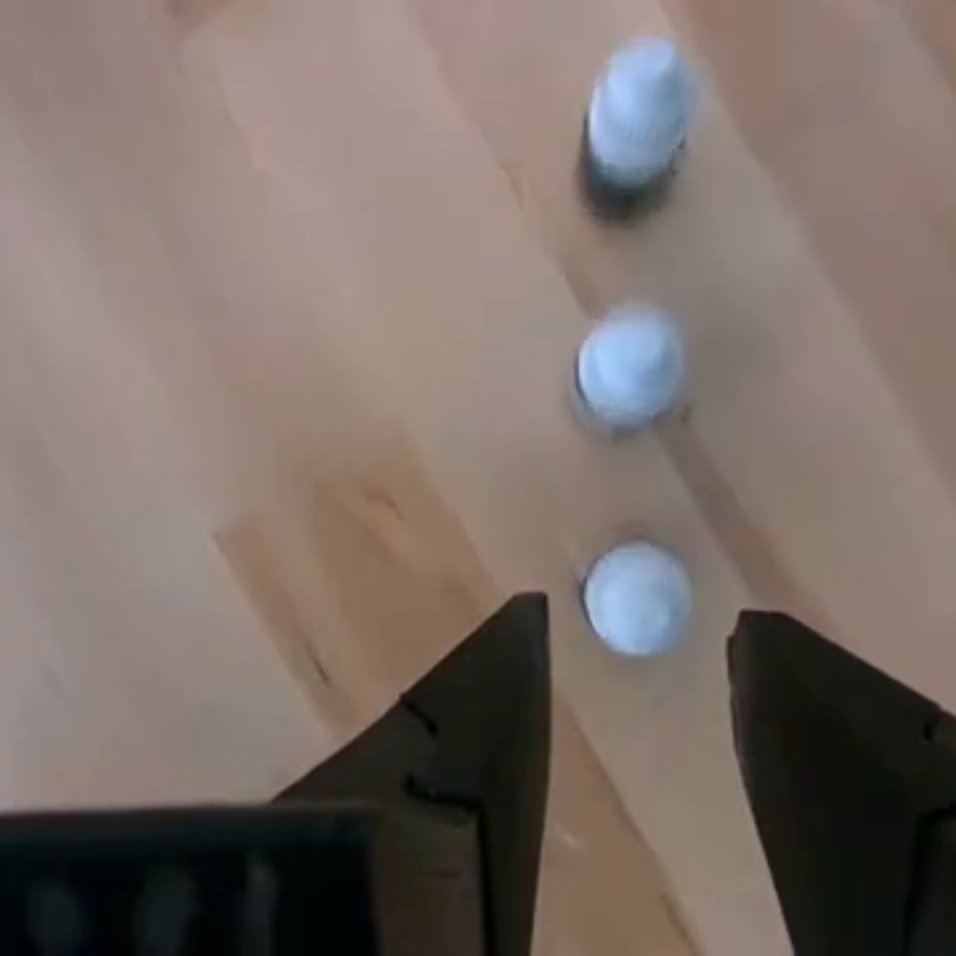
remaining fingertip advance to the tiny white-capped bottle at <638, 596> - 2.4 cm
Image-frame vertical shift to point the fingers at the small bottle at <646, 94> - up
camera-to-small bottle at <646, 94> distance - 13.6 cm
